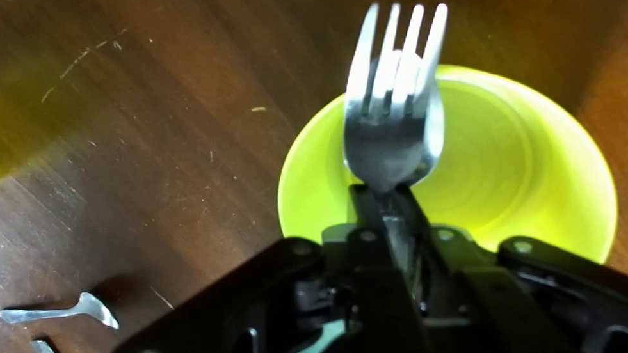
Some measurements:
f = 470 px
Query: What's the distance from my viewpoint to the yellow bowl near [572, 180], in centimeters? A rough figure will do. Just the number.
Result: 18
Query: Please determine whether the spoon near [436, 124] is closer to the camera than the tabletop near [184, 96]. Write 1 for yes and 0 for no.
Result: 1
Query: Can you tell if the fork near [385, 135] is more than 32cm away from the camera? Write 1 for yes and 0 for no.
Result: 0
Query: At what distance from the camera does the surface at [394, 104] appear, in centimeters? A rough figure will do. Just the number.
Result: 16
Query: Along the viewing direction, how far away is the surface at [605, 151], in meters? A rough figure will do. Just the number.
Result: 0.20
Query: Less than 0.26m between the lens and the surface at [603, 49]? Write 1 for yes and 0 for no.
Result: 1
